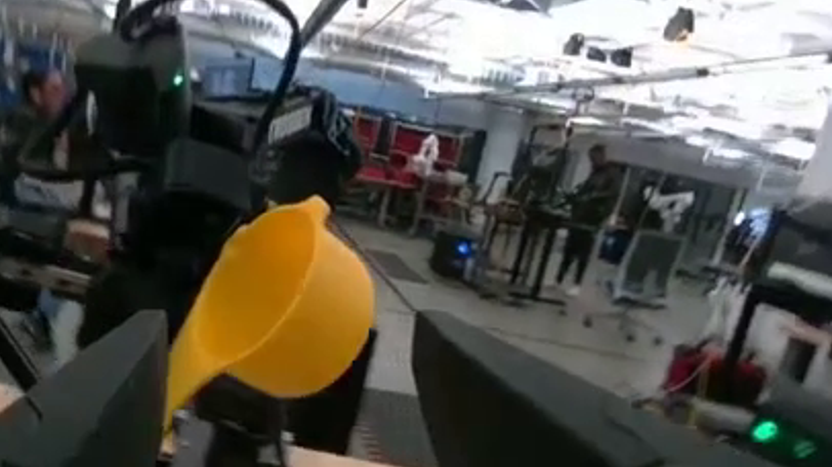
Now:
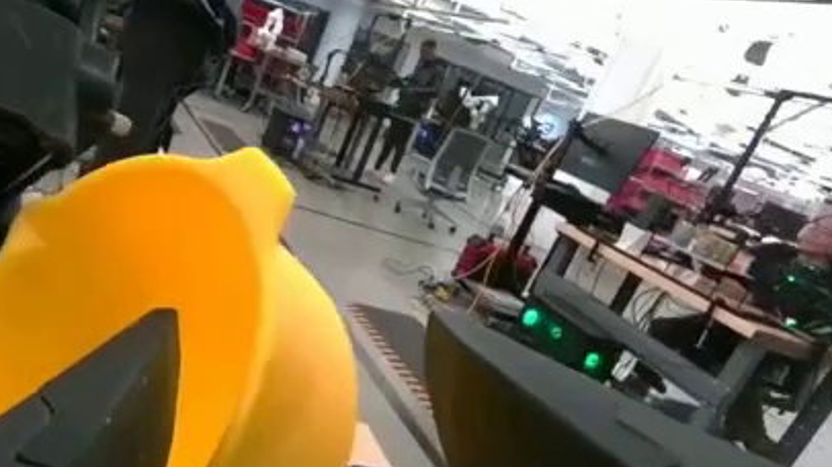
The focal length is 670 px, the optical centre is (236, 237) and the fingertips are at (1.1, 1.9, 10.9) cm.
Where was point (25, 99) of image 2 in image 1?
[228, 192]
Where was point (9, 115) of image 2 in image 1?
[222, 200]
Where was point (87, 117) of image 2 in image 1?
[255, 200]
